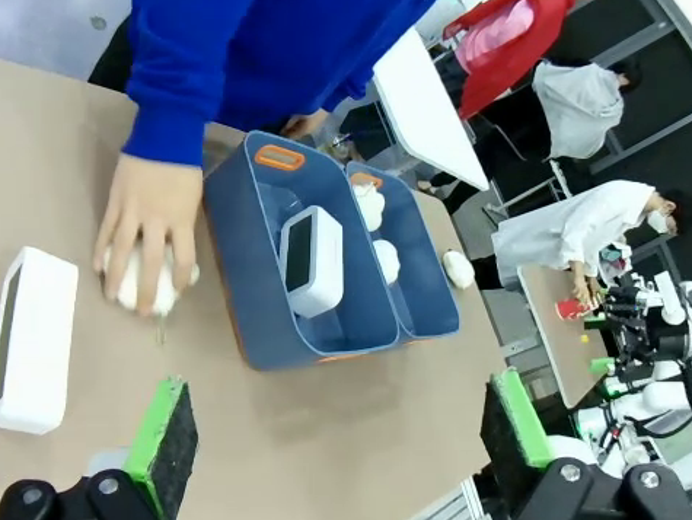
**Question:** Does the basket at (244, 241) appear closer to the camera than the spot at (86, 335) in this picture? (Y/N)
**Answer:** N.

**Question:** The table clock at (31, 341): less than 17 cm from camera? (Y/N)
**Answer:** N.

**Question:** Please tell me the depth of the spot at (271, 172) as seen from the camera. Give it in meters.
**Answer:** About 0.705 m.

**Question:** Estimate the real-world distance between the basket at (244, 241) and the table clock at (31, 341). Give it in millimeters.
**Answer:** The distance is about 283 mm.

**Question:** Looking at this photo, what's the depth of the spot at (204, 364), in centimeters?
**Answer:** It's 53.0 cm away.

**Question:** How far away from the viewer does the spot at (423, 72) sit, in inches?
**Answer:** About 66.8 in from the camera.

